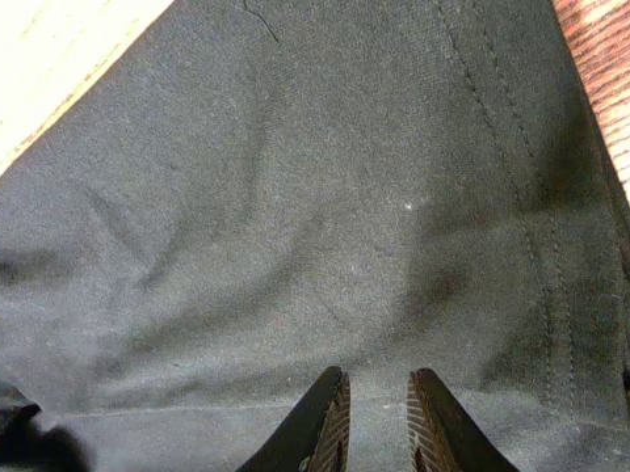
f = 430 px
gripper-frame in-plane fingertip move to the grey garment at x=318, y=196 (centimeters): left by 1.9, up by 2.5
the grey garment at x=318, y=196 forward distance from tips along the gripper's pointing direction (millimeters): 59
